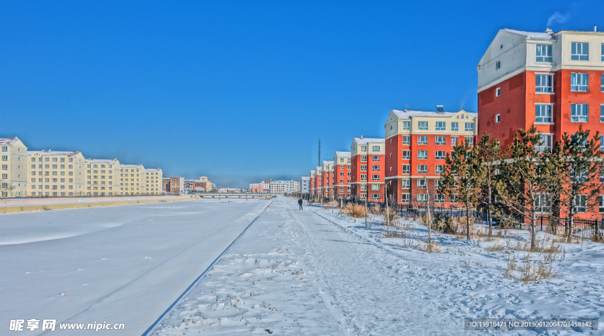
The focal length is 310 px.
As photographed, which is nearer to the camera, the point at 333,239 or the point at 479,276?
the point at 479,276

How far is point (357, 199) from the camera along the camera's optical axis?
47.8 metres

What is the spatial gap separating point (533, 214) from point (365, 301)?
9703 millimetres

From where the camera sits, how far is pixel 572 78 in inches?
861

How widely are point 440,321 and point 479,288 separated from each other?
2.34 meters

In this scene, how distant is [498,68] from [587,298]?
2433cm

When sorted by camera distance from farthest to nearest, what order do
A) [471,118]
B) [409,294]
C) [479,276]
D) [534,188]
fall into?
[471,118]
[534,188]
[479,276]
[409,294]

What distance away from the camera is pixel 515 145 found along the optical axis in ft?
43.7

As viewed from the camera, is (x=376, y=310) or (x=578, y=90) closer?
(x=376, y=310)

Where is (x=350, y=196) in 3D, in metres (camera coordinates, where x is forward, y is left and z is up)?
(70.88, -11.30, -6.71)

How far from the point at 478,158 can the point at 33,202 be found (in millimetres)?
53178

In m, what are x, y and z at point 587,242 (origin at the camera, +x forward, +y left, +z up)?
(13.38, -12.53, -3.26)

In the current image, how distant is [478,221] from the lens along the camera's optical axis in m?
22.2

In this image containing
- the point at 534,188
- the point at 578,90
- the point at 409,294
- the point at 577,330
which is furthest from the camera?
the point at 578,90

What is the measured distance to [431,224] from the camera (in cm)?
1880

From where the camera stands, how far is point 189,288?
23.7 feet

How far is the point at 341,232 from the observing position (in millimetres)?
17703

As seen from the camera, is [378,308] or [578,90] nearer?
[378,308]

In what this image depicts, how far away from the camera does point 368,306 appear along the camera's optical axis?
6066 millimetres

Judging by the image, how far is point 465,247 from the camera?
12.9 meters

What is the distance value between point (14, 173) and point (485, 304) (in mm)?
102200

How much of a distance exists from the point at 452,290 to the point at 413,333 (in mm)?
2760

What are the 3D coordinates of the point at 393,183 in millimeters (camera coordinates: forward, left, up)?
(48594, -14600, -2441)
